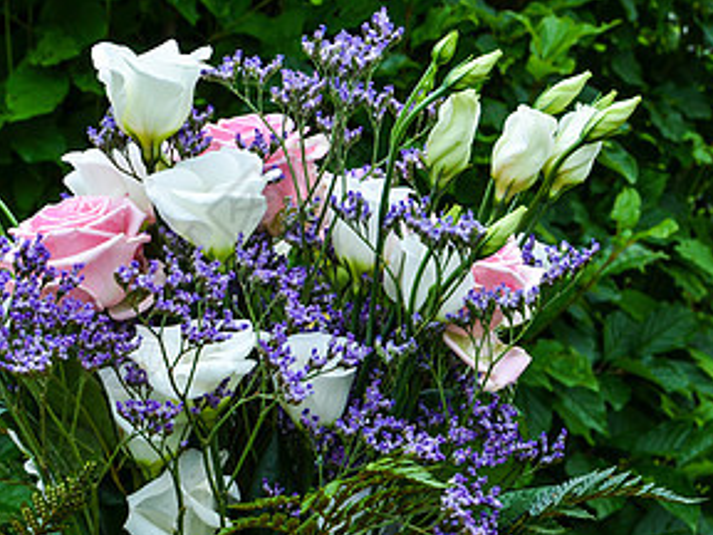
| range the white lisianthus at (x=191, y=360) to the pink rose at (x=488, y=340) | 15.7 centimeters |
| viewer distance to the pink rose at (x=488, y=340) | 90.2 centimeters |
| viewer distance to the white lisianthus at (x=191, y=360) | 88.9 centimeters |
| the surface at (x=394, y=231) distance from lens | 90.7 centimeters |
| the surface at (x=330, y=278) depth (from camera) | 97.3 centimeters |
